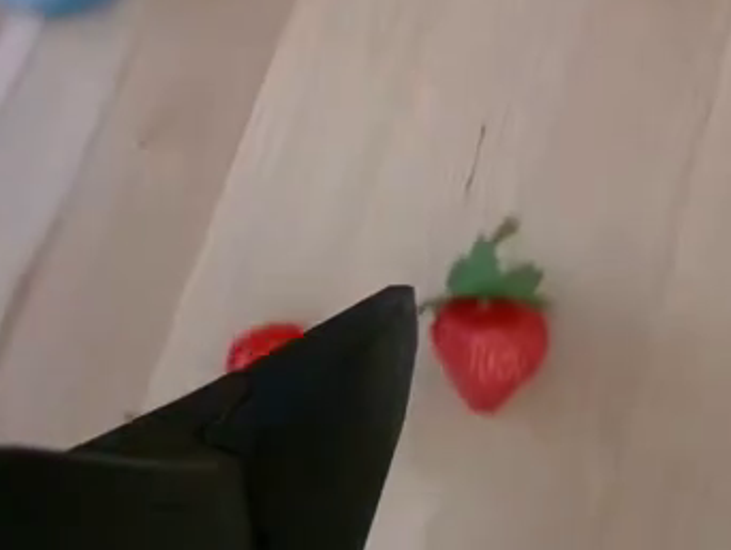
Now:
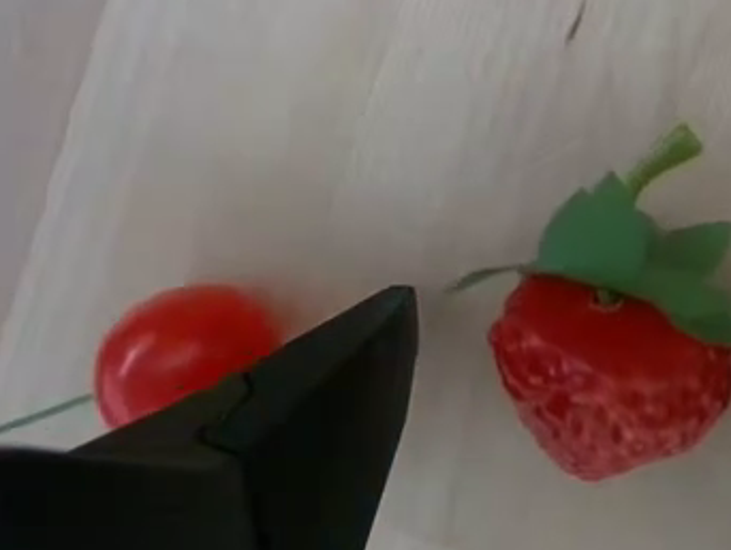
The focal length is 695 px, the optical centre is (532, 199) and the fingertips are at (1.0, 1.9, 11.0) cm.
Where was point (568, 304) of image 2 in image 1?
[467, 309]
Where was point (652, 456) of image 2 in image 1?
[514, 387]
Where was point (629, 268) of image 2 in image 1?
[493, 284]
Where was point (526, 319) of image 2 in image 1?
[446, 320]
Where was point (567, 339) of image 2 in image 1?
[467, 326]
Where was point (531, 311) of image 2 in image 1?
[448, 315]
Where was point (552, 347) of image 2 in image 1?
[459, 331]
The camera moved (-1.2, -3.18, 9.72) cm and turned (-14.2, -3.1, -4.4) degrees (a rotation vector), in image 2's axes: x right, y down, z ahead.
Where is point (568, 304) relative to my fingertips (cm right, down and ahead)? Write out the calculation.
Match in image 1: (467, 309)
Lens distortion: small
Corrected for the turn = (467, 309) rotated by (14.2, 3.1, 4.4) degrees = (504, 132)
Parallax in y = 132 - 304 = -172 px
Pixels from centre = 132 - 199 = -67 px
Depth = (focal length × move down - pixels from centre × move ahead) / parallax = (695 × (-3.18) - (-67) × 9.72) / (-172) = (-2210.1 - (-651.24)) / (-172) = -1558.86 / (-172) = 9.1 cm
Right of the camera = (x - centre x) × depth / focal length = (568 - 532) × 9.1 / 695 = 0.5 cm
Down from the camera = (y - centre y) × depth / focal length = (304 - 199) × 9.1 / 695 = 1.4 cm
From the fingertips = (right, down, depth) - fingertips = (0.5, 1.4, 9.1) - (1.0, 1.9, 11.0) = (-0.5, -0.5, -1.9) cm
Is that point where the fingertips would close? maybe
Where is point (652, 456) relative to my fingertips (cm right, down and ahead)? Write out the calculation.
Match in image 1: (514, 387)
Lens distortion: small
Corrected for the turn = (514, 387) rotated by (14.2, 3.1, 4.4) degrees = (544, 210)
Parallax in y = 210 - 456 = -246 px
Pixels from centre = 210 - 199 = 11 px
Depth = (focal length × move down - pixels from centre × move ahead) / parallax = (695 × (-3.18) - 11 × 9.72) / (-246) = (-2210.1 - 106.92) / (-246) = -2317.02 / (-246) = 9.4 cm
Right of the camera = (x - centre x) × depth / focal length = (652 - 532) × 9.4 / 695 = 1.6 cm
Down from the camera = (y - centre y) × depth / focal length = (456 - 199) × 9.4 / 695 = 3.5 cm
From the fingertips = (right, down, depth) - fingertips = (1.6, 3.5, 9.4) - (1.0, 1.9, 11.0) = (0.6, 1.6, -1.6) cm
Is that point where the fingertips would close? yes
